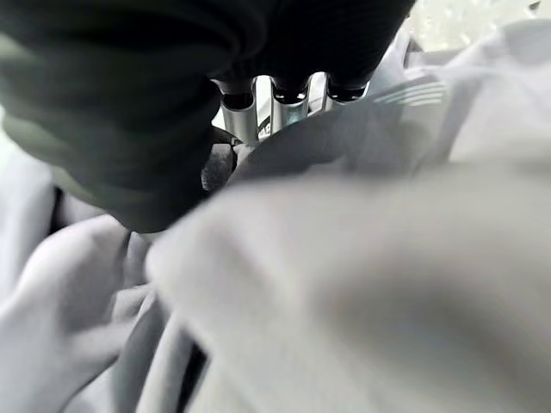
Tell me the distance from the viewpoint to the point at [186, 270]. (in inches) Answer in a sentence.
The point at [186, 270] sits about 3.0 inches away.
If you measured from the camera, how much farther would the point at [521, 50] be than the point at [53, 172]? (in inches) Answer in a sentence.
The gap is 1.8 inches.
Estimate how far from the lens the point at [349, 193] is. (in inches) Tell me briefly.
Maybe 3.4 inches.
